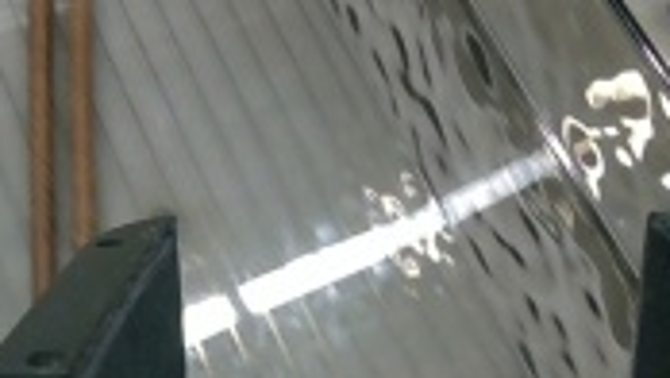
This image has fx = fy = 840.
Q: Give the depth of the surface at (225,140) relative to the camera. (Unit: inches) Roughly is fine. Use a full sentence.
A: The scene depth at the surface at (225,140) is 10 in.
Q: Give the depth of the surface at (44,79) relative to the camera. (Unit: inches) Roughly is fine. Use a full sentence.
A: The scene depth at the surface at (44,79) is 10 in.
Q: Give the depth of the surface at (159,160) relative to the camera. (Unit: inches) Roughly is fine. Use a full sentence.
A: The scene depth at the surface at (159,160) is 10 in.
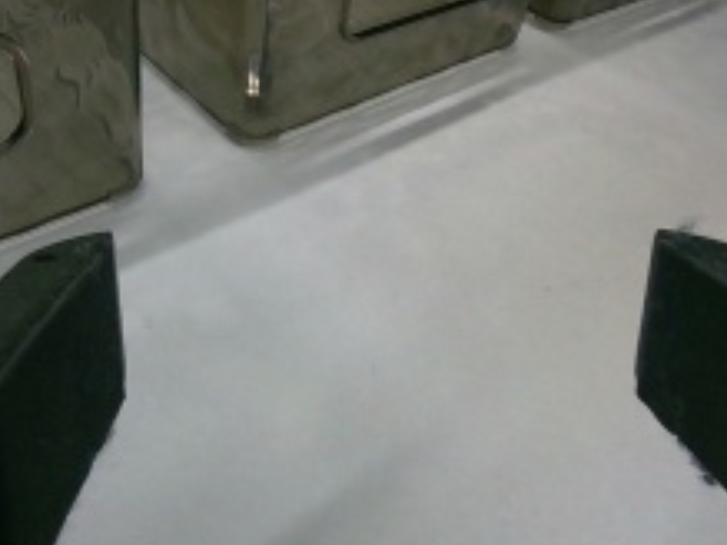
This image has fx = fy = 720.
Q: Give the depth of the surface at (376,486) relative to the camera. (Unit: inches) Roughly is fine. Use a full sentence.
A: The scene depth at the surface at (376,486) is 6 in.
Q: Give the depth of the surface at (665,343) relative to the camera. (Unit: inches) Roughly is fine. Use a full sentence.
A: The scene depth at the surface at (665,343) is 4 in.
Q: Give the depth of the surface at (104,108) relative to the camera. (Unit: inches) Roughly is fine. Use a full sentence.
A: The scene depth at the surface at (104,108) is 7 in.
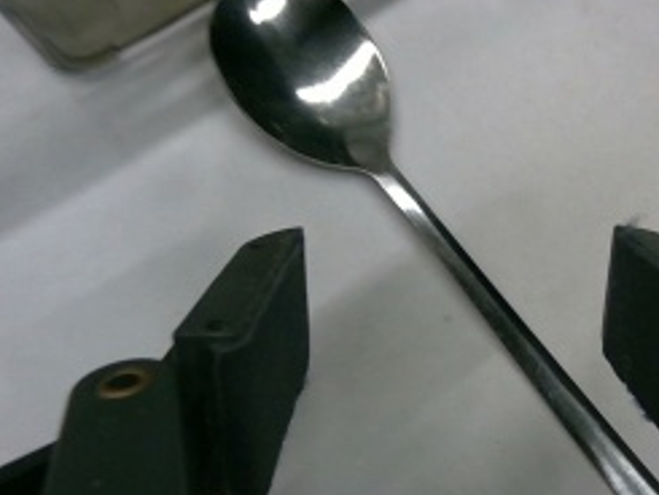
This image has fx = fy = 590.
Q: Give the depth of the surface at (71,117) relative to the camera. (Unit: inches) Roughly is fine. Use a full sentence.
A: The scene depth at the surface at (71,117) is 6 in.
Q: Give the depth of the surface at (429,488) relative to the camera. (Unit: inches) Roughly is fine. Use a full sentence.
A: The scene depth at the surface at (429,488) is 5 in.
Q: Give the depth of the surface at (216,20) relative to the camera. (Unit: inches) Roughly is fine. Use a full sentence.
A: The scene depth at the surface at (216,20) is 5 in.
